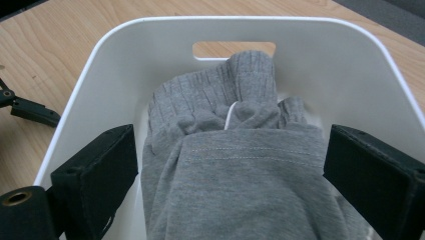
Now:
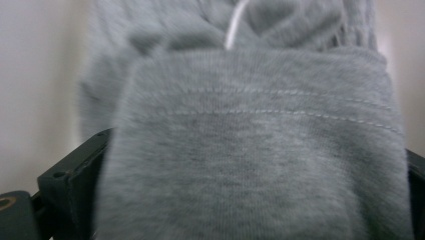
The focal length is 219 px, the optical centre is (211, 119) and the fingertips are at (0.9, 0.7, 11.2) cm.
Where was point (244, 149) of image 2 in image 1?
[236, 175]
